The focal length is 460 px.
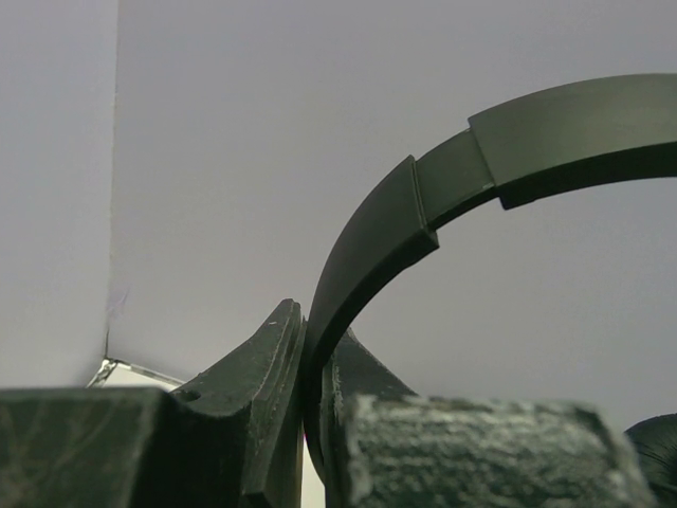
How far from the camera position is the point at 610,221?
0.56 metres

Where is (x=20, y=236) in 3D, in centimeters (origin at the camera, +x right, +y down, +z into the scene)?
(-34.0, -1.9, 47.7)

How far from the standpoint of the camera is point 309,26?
1.582 feet

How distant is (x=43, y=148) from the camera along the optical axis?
1.535 ft

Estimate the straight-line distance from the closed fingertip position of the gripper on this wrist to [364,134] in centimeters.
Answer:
42.3

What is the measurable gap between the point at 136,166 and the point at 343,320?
0.60 m

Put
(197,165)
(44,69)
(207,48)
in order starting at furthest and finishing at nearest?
(197,165)
(207,48)
(44,69)

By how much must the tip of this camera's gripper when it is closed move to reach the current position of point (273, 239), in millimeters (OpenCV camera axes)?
(-84, -39, 497)

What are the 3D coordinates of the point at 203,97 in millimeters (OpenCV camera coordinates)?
(-161, -186, 542)

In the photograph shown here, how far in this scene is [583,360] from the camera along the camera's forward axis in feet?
2.26

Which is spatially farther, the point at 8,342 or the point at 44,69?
the point at 8,342

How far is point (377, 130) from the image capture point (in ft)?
1.75

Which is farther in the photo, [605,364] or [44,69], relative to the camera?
[605,364]

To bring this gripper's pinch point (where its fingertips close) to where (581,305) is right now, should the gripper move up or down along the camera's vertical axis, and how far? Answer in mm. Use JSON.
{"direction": "down", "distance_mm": 52}

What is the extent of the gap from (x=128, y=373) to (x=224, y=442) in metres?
0.89

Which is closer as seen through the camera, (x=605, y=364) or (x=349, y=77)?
(x=349, y=77)

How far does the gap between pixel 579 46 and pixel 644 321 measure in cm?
39.4

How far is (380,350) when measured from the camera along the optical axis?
28.88 inches

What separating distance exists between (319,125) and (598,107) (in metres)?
0.49

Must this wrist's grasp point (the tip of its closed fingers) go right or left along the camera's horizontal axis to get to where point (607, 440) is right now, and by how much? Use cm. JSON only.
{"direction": "right", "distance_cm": 2.8}

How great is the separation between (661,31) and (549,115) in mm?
494

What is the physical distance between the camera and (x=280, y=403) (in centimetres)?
7.7

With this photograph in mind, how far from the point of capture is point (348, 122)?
53.3 cm

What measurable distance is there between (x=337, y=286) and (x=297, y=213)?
1.762ft

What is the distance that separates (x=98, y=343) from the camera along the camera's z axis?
789 mm

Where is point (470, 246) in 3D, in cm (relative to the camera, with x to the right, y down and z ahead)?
(17.4, -1.0, 60.9)

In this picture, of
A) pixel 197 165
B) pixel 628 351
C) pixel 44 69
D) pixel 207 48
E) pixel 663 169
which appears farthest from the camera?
pixel 628 351
